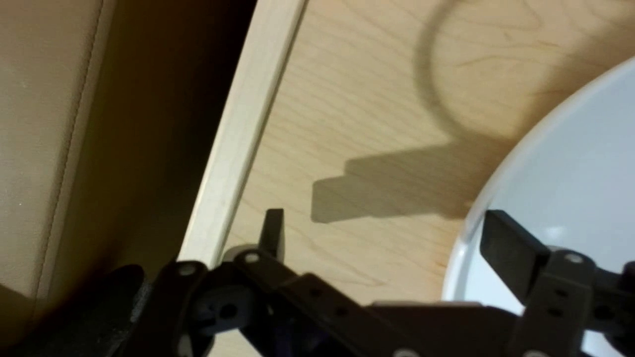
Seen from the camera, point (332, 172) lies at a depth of 17.1 cm.
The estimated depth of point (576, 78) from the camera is 16.1 cm.
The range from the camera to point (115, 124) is 23.5 cm.
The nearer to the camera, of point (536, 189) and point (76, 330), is point (536, 189).
